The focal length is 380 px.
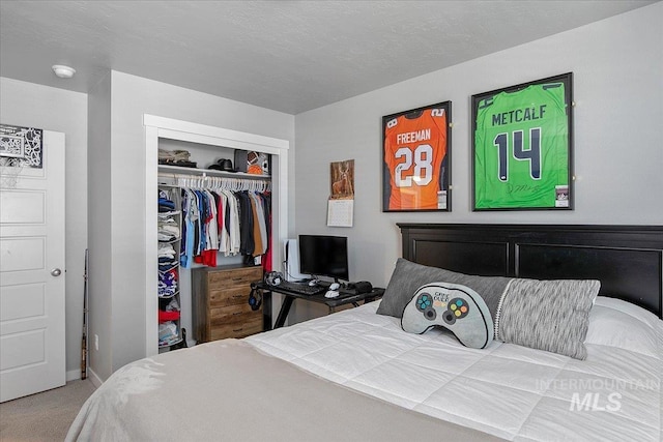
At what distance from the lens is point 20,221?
9.43 ft

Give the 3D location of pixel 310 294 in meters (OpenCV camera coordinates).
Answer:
(-0.17, 0.57, 2.95)

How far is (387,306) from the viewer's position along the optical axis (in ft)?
7.20

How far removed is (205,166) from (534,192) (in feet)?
10.5

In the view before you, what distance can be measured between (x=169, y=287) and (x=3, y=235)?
1.25 meters

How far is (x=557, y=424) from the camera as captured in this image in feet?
3.31

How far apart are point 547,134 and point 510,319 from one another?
1.22 metres

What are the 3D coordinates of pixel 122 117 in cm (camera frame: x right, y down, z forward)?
(-155, -77, 281)

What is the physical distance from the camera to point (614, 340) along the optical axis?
1578 millimetres

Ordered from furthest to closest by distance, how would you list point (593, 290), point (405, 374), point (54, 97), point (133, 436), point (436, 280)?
point (54, 97) → point (436, 280) → point (593, 290) → point (405, 374) → point (133, 436)

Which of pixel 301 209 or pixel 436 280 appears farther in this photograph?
pixel 301 209

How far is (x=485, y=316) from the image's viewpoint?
169 cm

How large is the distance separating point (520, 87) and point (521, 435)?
2110 millimetres

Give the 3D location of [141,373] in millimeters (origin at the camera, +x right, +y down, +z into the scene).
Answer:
(-695, 556, 1383)

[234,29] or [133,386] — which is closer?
[133,386]

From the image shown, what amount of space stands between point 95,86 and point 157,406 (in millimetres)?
2870

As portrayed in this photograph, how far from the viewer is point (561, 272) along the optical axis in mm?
2172

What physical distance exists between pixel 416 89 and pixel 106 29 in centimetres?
211

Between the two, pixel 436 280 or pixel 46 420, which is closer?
pixel 436 280

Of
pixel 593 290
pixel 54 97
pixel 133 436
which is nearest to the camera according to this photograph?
pixel 133 436

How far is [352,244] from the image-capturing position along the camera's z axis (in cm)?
343

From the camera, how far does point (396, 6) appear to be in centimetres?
196

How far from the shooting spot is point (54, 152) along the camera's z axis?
3004mm
